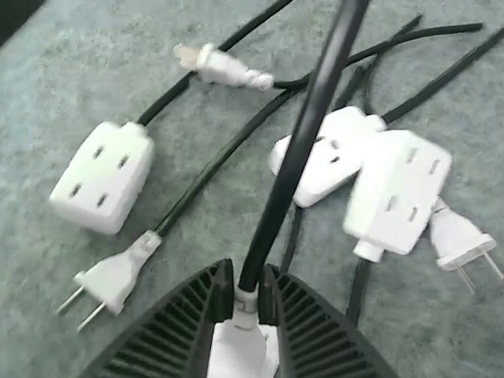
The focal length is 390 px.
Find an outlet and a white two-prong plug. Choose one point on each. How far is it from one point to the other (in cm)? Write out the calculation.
Outlet: at (339, 149), depth ≈ 18.0 cm
White two-prong plug: at (458, 241), depth ≈ 17.2 cm
Gap in the image plane ≈ 6.5 cm
Depth gap = 18.0 − 17.2 = 0.8 cm
Straight-line distance = √(gap in the image plane² + depth gap²) = √(6.5² + 0.8²) = 6.5 cm
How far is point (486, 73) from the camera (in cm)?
21.8
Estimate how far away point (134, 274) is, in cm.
18.9
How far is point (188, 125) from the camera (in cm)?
22.3
